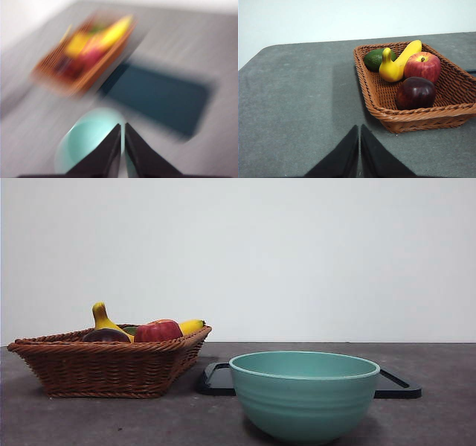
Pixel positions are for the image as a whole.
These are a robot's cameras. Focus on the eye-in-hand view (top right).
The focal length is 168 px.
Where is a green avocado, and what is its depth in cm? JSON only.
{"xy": [376, 58], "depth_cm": 41.1}
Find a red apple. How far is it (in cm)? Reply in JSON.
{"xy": [422, 65], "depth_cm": 32.1}
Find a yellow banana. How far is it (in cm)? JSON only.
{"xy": [401, 61], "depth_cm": 37.3}
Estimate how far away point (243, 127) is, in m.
0.296
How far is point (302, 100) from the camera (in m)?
0.359
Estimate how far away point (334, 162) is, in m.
0.076
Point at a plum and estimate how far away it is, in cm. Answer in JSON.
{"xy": [416, 93], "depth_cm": 26.4}
